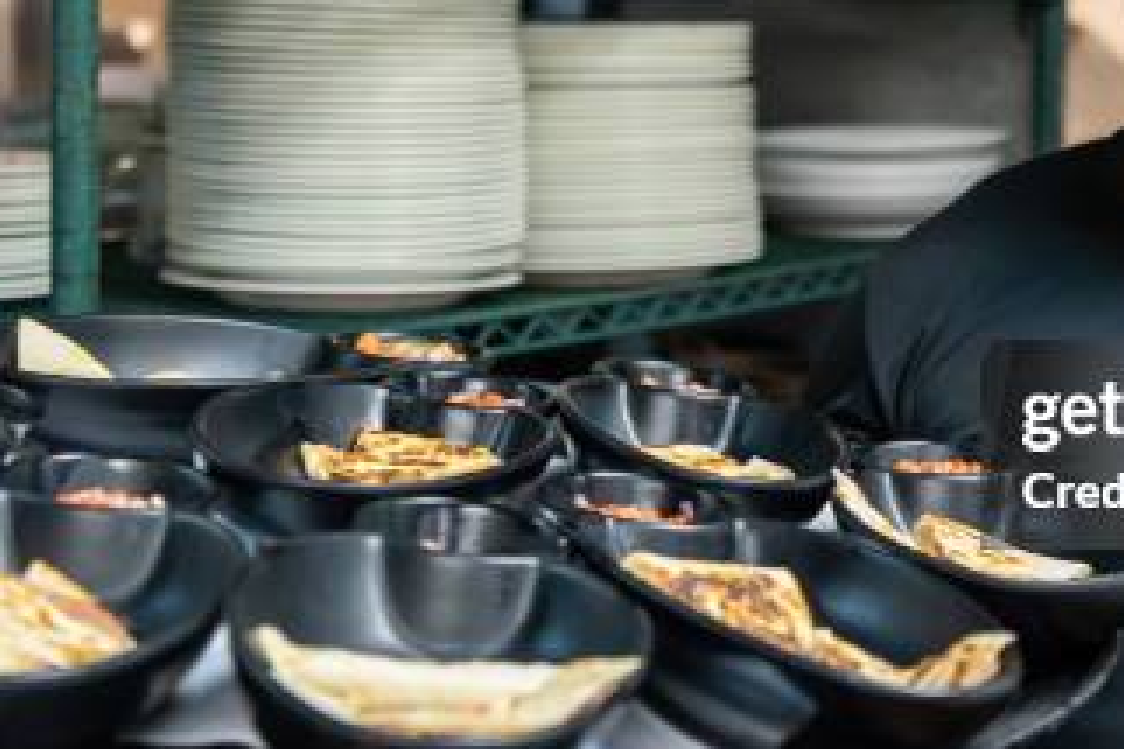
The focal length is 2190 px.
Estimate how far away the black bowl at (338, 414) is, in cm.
110.8
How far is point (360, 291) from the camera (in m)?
1.956
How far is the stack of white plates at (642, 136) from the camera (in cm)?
228.5
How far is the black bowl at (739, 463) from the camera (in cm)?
127.6
